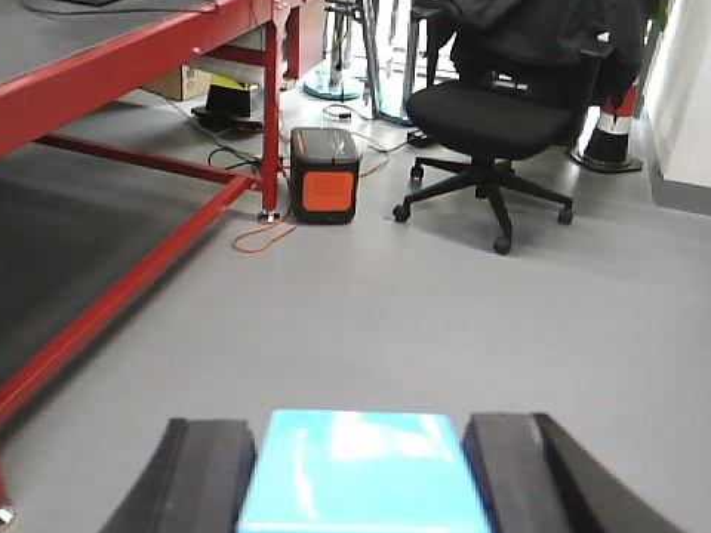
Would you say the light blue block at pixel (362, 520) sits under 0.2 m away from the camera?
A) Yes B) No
A
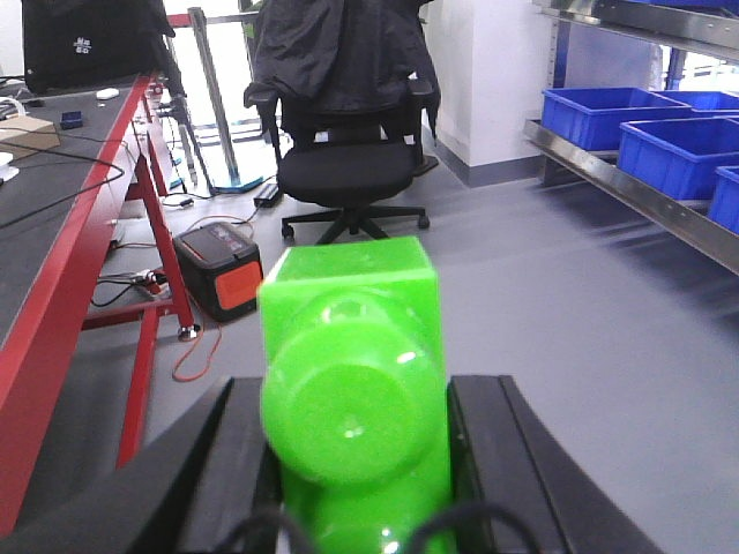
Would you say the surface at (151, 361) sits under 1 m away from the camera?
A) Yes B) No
B
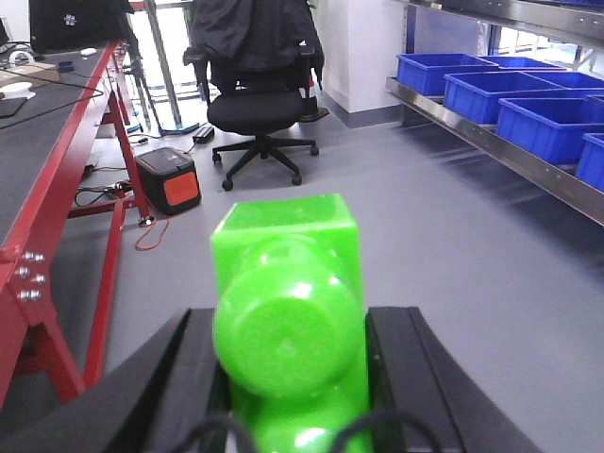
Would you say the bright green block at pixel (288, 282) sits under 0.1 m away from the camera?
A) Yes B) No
A
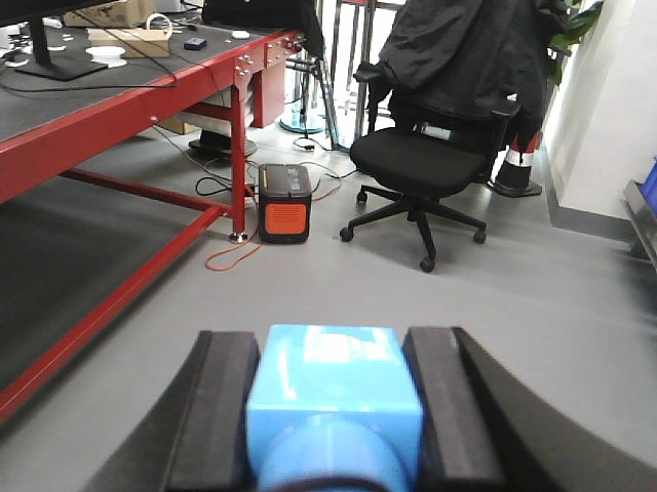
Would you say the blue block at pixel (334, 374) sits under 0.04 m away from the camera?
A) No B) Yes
A
